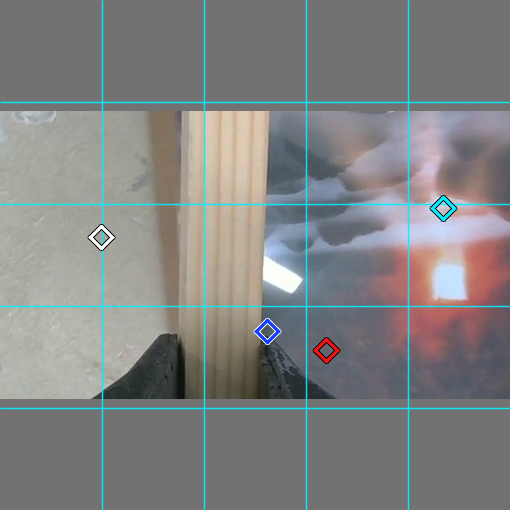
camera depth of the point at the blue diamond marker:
27.9 centimetres
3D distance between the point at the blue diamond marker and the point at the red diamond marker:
3.7 centimetres
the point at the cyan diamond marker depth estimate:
28.5 centimetres
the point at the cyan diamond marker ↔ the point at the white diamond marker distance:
18.7 centimetres
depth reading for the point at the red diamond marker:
28.8 centimetres
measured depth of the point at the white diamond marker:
25.4 centimetres
